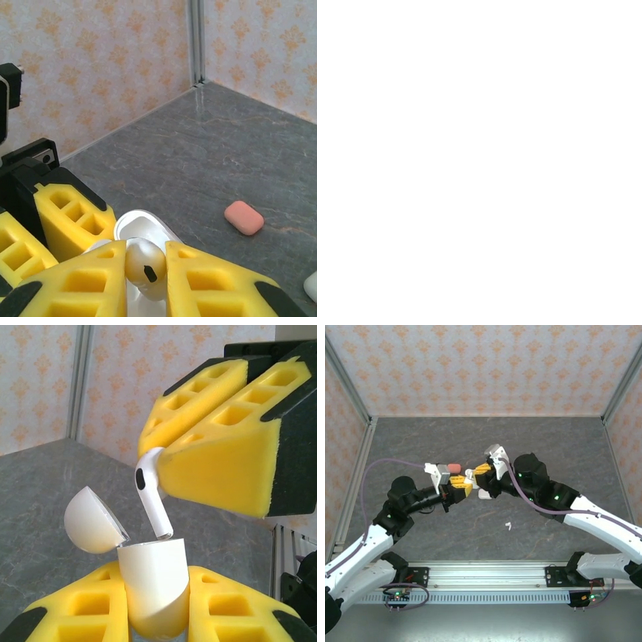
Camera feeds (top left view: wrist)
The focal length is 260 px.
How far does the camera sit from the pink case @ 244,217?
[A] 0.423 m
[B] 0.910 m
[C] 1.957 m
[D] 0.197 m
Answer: A
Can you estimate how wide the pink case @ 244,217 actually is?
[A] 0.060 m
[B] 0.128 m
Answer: A
